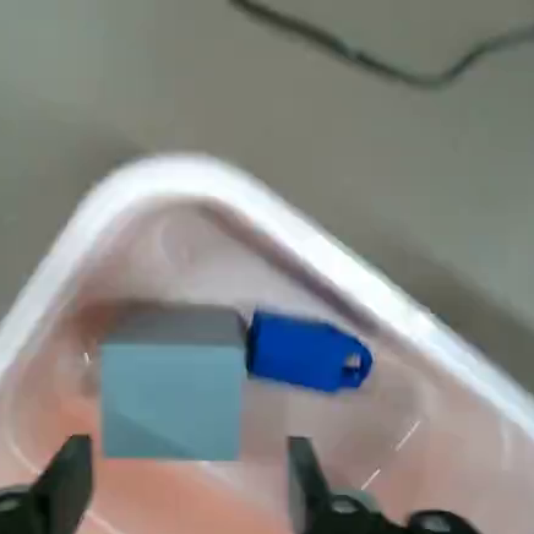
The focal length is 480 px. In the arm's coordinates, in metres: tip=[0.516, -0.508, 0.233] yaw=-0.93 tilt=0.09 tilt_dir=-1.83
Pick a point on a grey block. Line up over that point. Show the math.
Grey block: pixel (172, 381)
Going straight down, the gripper lands at: (194, 346)
Offset right in the image ≈ -0.014 m
Offset up in the image ≈ -0.020 m
Image right, in the arm's axes = (cos(yaw), sin(yaw)) = (cos(-0.93), sin(-0.93)) = (0.598, -0.802)
Image up, in the arm's axes = (-sin(yaw), cos(yaw)) = (0.802, 0.598)
Move = offset right × image right + offset up × image up = -0.014 × (0.598, -0.802) + (-0.020) × (0.802, 0.598) = (-0.024, -0.001) m
New position = tip + move = (0.516, -0.508) + (-0.024, -0.001) = (0.492, -0.509) m
Distance to move = √((-0.024)² + (-0.001)²) = 0.024 m
Lined up already (within 0.02 m)? 0.024 ≥ 0.02, so no
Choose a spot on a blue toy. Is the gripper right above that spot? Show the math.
Blue toy: pixel (310, 354)
Going straight down, the gripper lands at: (194, 346)
Offset right in the image ≈ 0.081 m
Offset up in the image ≈ -0.025 m
Image right, in the arm's axes = (cos(yaw), sin(yaw)) = (cos(-0.93), sin(-0.93)) = (0.598, -0.802)
Image up, in the arm's axes = (-sin(yaw), cos(yaw)) = (0.802, 0.598)
Move = offset right × image right + offset up × image up = 0.081 × (0.598, -0.802) + (-0.025) × (0.802, 0.598) = (0.028, -0.080) m
New position = tip + move = (0.516, -0.508) + (0.028, -0.080) = (0.544, -0.588) m
Distance to move = √(0.028² + (-0.080)²) = 0.085 m
Lined up (within 0.02 m)? 0.085 ≥ 0.02, so no
